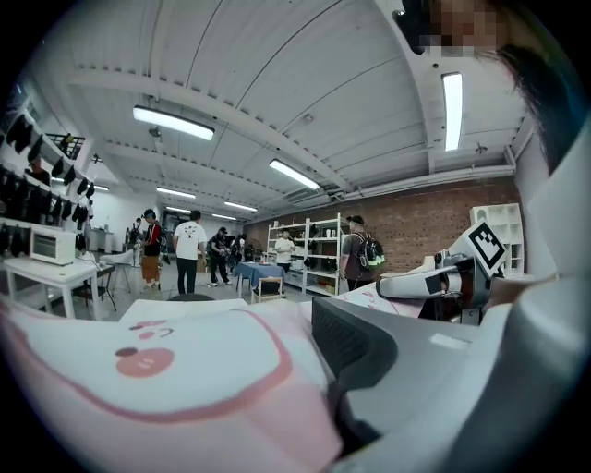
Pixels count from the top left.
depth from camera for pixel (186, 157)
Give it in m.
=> approx. 2.31 m
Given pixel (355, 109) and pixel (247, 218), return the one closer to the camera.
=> pixel (355, 109)
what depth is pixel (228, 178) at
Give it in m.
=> approx. 3.31 m
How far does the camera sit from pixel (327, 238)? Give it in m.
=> approx. 3.16 m
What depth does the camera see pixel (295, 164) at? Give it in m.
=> approx. 2.74 m
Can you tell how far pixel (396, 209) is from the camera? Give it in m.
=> approx. 2.63 m
